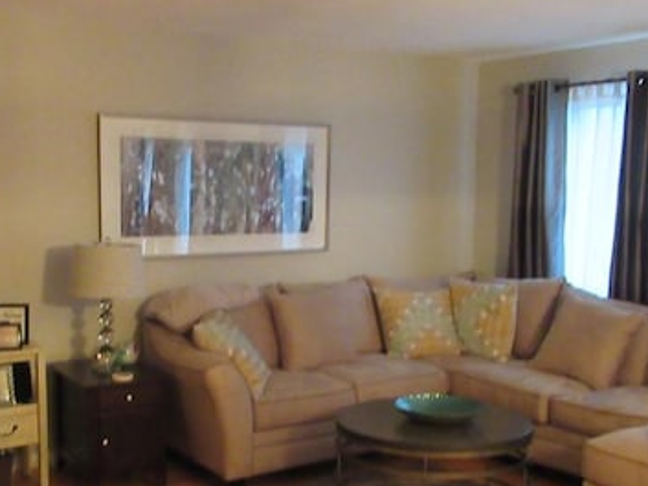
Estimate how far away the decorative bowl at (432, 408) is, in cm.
371.5
